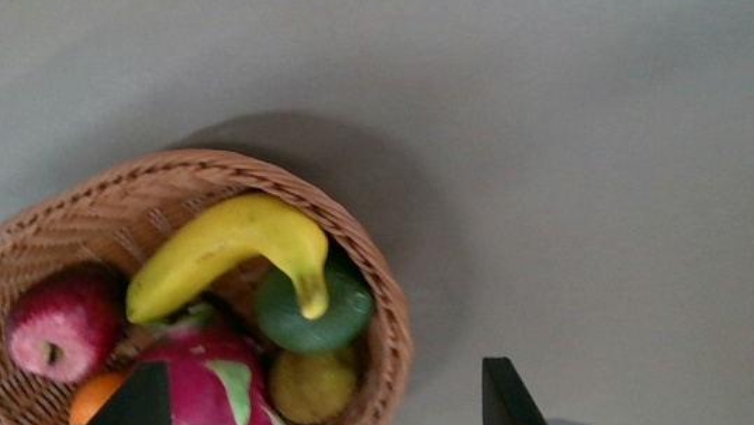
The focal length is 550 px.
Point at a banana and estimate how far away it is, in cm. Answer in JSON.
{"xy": [248, 225], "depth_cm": 32.2}
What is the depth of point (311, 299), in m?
0.28
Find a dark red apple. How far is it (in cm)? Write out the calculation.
Location: (66, 324)
Opposite edges: (65, 272), (65, 382)
Size in pixels = 382 − 272 = 110 px
True size ≈ 7.2 cm
Distance = focal length × true size ÷ size in pixels = 550 × 7.2 ÷ 110 = 36.0 cm
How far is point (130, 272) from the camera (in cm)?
41.4
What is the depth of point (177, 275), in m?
0.36
